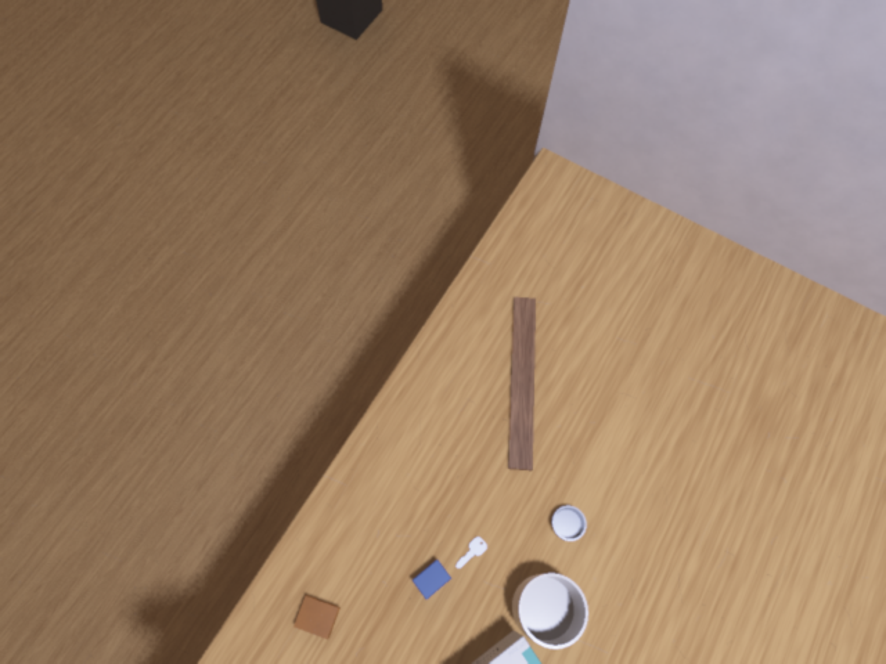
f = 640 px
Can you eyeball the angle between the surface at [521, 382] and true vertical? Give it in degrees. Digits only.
90
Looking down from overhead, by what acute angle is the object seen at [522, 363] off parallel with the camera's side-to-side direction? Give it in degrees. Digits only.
86
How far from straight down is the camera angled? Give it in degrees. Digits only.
21
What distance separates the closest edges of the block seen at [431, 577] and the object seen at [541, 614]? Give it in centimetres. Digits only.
7.6
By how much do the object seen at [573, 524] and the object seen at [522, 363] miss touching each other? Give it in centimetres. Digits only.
5.6
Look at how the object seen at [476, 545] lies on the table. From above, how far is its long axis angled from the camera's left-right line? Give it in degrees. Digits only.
42
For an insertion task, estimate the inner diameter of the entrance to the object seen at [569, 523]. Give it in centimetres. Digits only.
3.7
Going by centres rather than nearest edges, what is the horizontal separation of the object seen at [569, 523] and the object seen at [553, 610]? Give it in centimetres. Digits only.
10.1
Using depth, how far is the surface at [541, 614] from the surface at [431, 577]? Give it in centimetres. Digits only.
13.6
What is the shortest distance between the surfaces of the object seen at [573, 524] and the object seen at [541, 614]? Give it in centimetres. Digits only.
4.3
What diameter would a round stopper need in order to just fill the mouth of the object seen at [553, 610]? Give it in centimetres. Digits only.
6.9
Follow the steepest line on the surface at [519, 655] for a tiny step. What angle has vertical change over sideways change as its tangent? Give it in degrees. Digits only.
0
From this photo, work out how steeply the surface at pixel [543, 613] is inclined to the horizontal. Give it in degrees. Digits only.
0
